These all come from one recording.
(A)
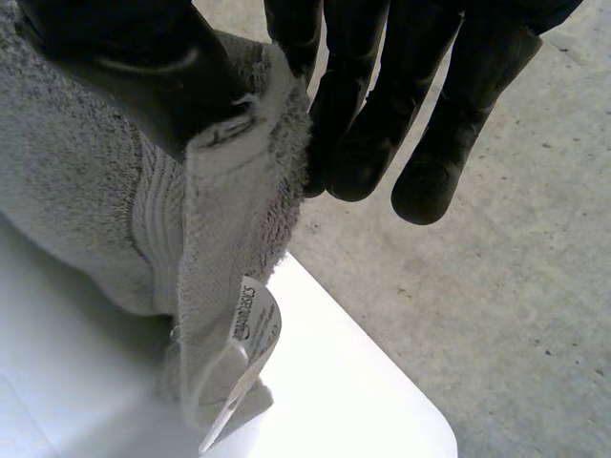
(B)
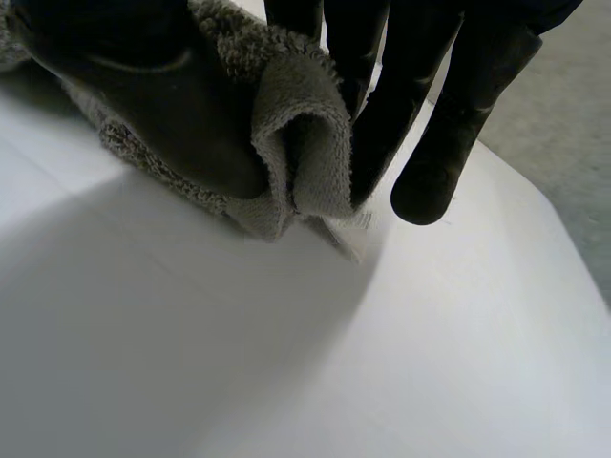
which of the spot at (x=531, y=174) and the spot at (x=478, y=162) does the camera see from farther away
Between the spot at (x=478, y=162) and the spot at (x=531, y=174), the one that lies farther from the camera is the spot at (x=531, y=174).
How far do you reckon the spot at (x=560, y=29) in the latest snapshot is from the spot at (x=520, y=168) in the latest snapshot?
distance from the spot at (x=560, y=29) in the latest snapshot to the spot at (x=520, y=168) in the latest snapshot is roughly 186 millimetres
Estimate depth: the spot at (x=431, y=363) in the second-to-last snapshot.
The camera is separated from the spot at (x=431, y=363) in the second-to-last snapshot by 678 millimetres.
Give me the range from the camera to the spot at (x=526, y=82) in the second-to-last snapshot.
Relative to the camera, the spot at (x=526, y=82) in the second-to-last snapshot sits at a depth of 599 millimetres.
